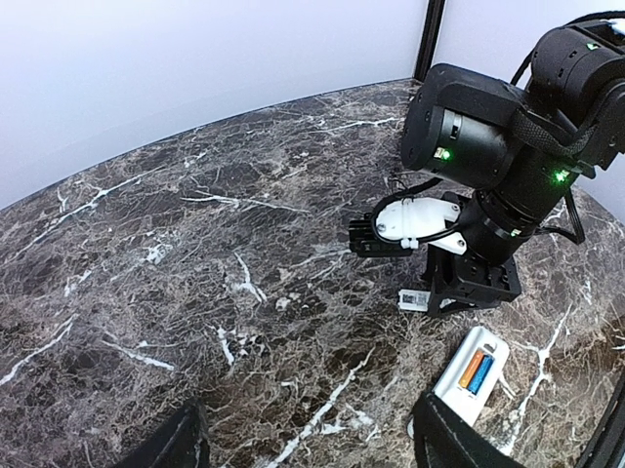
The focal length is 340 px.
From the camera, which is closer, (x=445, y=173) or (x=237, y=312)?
(x=445, y=173)

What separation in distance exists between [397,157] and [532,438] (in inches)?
16.89

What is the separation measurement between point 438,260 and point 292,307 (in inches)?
5.75

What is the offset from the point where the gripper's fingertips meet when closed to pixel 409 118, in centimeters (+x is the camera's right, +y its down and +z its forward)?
(6.9, -13.4, 11.9)

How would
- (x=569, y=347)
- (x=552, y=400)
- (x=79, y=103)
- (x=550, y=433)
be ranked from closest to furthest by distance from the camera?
1. (x=550, y=433)
2. (x=552, y=400)
3. (x=569, y=347)
4. (x=79, y=103)

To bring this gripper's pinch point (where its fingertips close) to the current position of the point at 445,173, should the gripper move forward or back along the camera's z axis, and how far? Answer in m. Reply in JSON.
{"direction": "forward", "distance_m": 0.095}

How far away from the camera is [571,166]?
0.525 feet

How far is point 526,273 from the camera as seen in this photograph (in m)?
0.36

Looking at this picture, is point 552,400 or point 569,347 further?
point 569,347

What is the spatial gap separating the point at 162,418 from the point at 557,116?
37.0 cm

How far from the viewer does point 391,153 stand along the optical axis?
0.51 metres

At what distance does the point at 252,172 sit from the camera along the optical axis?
46.4 centimetres

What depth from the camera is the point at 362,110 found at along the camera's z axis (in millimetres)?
609

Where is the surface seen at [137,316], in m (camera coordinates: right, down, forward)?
(-0.169, 0.082, 0.304)

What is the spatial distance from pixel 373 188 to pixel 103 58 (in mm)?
456

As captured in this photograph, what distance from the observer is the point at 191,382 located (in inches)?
10.44

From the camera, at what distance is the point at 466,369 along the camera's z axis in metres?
0.26

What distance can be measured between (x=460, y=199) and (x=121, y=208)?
409 mm

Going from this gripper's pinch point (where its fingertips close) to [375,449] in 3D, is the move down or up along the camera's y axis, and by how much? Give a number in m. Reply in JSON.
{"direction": "down", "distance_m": 0.122}

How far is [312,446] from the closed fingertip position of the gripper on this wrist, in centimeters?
18.4

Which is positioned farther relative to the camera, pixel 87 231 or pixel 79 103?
pixel 79 103

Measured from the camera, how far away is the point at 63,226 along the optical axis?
14.96 inches

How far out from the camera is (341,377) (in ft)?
0.91

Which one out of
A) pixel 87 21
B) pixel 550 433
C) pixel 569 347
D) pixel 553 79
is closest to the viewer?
pixel 553 79

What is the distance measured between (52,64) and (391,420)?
2.029ft

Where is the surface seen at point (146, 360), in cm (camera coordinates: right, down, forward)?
(-14.7, 11.7, 27.5)

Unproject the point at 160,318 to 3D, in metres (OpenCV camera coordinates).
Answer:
(-0.143, 0.082, 0.306)
